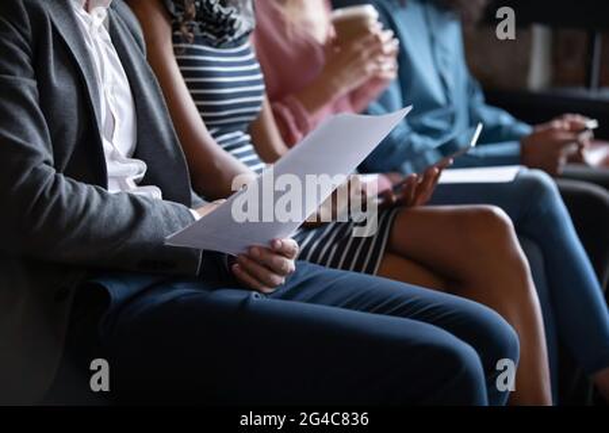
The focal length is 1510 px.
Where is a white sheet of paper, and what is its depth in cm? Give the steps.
Location: (299, 161)
Edge pixels: (175, 245), (410, 107)
Apparent size = √((410 − 175)² + (245 − 107)²) = 273 px
Real size ≈ 30.7 cm
Distance from the camera = focal length × real size / apparent size = 1510 × 30.7 / 273 = 169.8 cm
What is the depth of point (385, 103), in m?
2.442
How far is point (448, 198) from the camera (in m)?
2.216
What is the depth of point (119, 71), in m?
1.806
